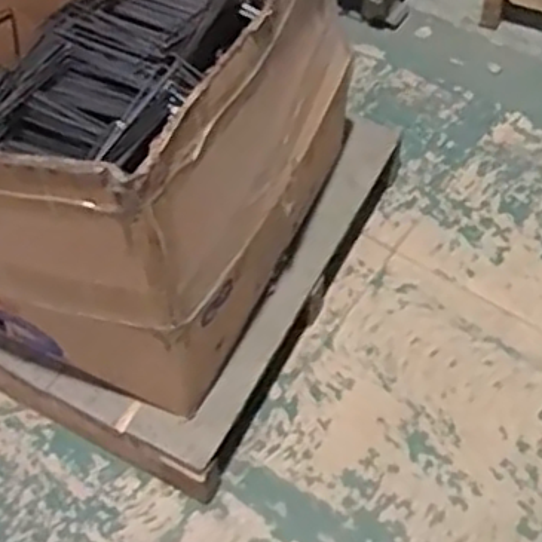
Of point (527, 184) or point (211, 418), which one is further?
point (527, 184)

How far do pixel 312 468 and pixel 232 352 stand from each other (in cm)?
21.0

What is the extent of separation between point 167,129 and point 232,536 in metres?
0.652

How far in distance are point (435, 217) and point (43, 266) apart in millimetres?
785

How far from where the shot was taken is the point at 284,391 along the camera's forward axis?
4.525ft

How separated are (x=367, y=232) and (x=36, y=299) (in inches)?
25.64

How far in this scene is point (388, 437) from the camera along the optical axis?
1.345 meters

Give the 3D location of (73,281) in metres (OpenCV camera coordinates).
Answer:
(-0.227, 0.011, 1.019)

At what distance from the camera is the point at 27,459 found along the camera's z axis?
1.330 meters

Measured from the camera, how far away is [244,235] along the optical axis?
1.097 meters

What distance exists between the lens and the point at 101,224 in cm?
90.7

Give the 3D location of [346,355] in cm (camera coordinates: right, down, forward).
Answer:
(11.9, 13.1, 142.1)

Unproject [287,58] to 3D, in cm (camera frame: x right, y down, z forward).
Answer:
(2.1, -27.0, 110.7)

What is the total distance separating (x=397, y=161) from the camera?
5.387 feet

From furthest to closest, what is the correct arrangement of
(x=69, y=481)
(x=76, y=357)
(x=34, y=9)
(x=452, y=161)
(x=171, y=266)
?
(x=452, y=161), (x=34, y=9), (x=69, y=481), (x=76, y=357), (x=171, y=266)

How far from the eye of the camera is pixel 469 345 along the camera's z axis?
56.27 inches

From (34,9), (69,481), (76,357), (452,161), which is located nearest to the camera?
(76,357)

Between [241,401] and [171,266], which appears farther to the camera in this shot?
[241,401]

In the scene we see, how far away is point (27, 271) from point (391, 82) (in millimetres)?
987

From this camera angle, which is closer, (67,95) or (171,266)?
(171,266)

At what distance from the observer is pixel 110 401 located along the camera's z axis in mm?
1238

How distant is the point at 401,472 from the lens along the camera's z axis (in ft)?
4.287

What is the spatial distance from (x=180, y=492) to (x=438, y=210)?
0.660 meters
